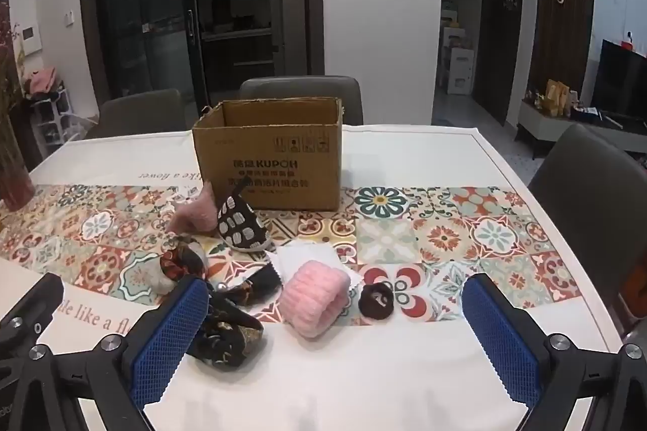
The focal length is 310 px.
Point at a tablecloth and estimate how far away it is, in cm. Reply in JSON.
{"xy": [380, 417], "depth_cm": 24.0}
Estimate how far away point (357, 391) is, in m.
0.266
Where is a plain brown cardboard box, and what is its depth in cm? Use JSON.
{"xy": [274, 162], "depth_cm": 46.0}
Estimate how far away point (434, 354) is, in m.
0.297
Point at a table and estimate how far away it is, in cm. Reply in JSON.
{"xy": [330, 417], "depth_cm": 24.2}
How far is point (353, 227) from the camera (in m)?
0.482
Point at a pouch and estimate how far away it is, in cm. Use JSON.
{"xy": [241, 224], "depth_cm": 41.6}
